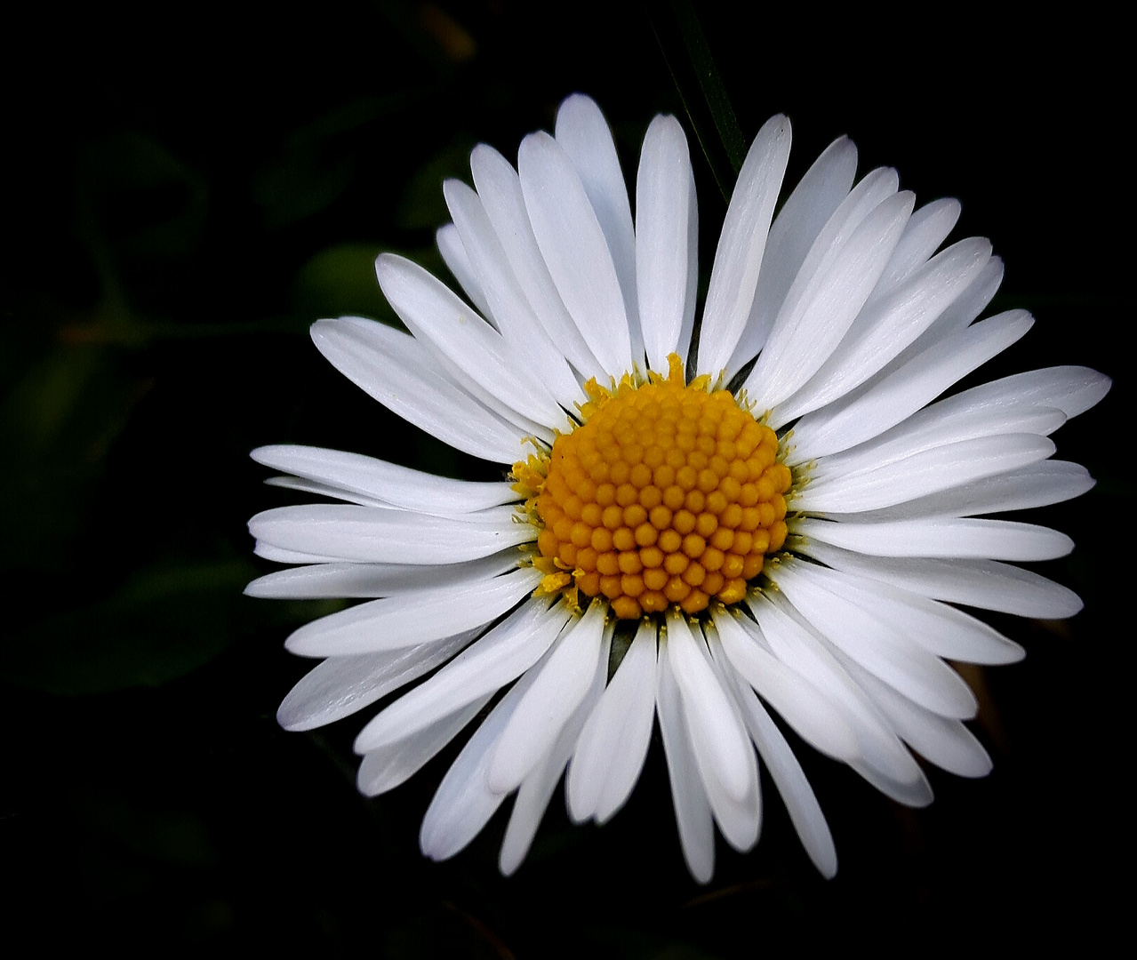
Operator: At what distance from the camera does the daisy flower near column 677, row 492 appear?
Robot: approx. 1.3 inches
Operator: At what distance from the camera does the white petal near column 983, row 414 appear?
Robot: approx. 1.3 inches
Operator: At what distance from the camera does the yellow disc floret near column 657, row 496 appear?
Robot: approx. 1.4 inches
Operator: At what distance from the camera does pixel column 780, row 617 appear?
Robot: approx. 1.3 inches
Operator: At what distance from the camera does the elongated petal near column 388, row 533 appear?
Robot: approx. 1.3 inches
